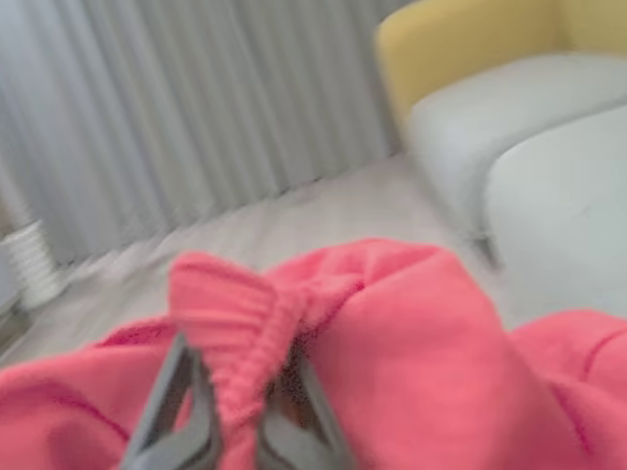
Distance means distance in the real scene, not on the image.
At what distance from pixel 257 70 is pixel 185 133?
0.50 meters

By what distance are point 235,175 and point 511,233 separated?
2.55 meters

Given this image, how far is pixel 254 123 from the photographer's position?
360.8cm

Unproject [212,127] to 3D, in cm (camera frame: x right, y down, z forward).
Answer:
(-53.1, -56.3, 361.2)

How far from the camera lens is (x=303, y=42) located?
138.21 inches

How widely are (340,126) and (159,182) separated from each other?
3.293ft

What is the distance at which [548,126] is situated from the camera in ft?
5.20

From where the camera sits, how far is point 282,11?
3474mm

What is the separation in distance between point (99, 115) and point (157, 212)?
1.975 ft

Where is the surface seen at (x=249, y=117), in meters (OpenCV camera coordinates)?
(-0.338, -0.608, 3.601)

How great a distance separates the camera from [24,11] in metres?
3.48

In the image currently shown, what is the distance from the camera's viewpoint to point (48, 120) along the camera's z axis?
3612 millimetres

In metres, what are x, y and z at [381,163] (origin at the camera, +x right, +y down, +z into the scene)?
(0.330, -0.346, 3.476)

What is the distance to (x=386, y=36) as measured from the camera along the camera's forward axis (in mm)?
2783

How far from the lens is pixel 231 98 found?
357.7cm

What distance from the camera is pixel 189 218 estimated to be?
12.240ft
